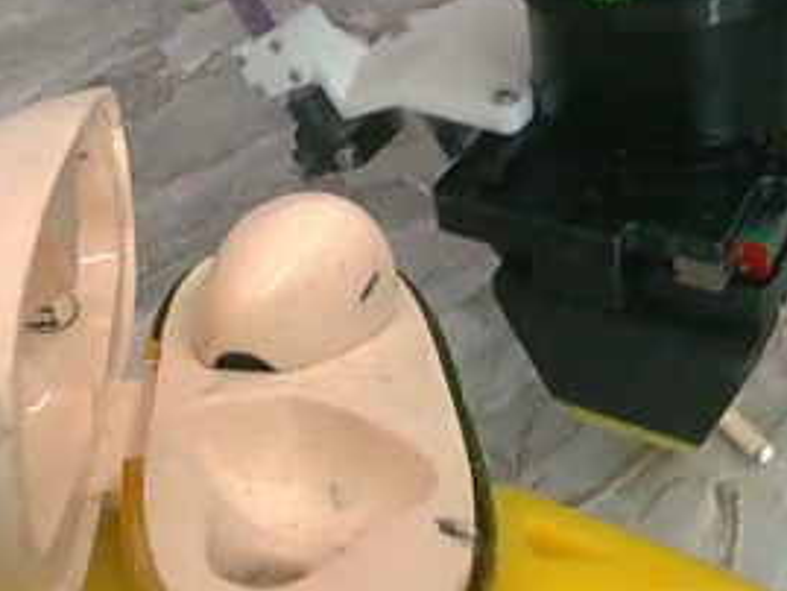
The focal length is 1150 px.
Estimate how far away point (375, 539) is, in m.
0.064
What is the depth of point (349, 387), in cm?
7.8
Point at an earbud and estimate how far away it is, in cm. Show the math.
Location: (305, 273)
Edges: (206, 282), (396, 282)
Size in pixels = 396 - 206 = 190 px
Actual size ~ 1.5 cm
Depth = focal length * actual size / size in pixels = 1150 * 1.5 / 190 = 9.1 cm
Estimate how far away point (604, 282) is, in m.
0.224
